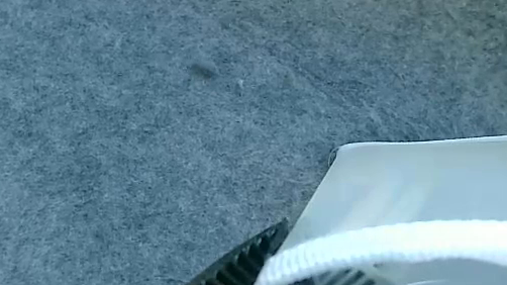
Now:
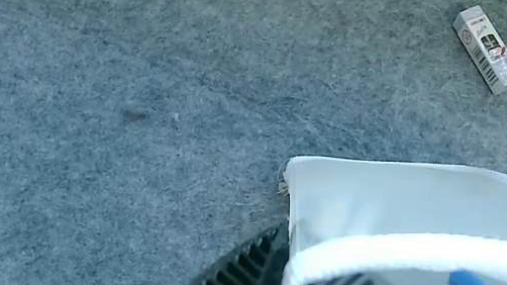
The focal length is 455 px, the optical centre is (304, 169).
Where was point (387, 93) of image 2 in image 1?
[456, 92]
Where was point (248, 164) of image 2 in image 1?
[307, 142]
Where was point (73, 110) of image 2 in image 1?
[139, 61]
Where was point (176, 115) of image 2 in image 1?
[241, 82]
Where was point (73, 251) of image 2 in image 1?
[122, 200]
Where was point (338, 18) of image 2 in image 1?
[418, 8]
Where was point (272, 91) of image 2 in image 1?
[340, 72]
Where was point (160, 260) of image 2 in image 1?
[207, 223]
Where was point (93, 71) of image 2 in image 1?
[164, 24]
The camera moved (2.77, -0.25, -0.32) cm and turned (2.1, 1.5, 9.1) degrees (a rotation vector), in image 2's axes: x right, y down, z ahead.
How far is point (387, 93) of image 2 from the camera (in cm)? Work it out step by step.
Same point in image 1: (456, 92)
Lens distortion: small
Corrected for the turn = (456, 92) rotated by (-2.1, -1.5, -9.1) degrees = (429, 88)
Parallax in x = 429 - 387 = 42 px
Pixels from centre = 429 - 304 = 125 px
Depth = (focal length · move right - pixels from centre · move ahead) / parallax = (455 · 2.77 - 125 · (-0.32)) / 42 = (1260.35 - (-40)) / 42 = 1300.35 / 42 = 31.0 cm
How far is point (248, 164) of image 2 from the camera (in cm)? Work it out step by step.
Same point in image 1: (307, 142)
Lens distortion: small
Corrected for the turn = (307, 142) rotated by (-2.1, -1.5, -9.1) degrees = (292, 159)
Parallax in x = 292 - 248 = 44 px
Pixels from centre = 292 - 304 = -12 px
Depth = (focal length · move right - pixels from centre · move ahead) / parallax = (455 · 2.77 - (-12) · (-0.32)) / 44 = (1260.35 - 3.84) / 44 = 1256.51 / 44 = 28.6 cm
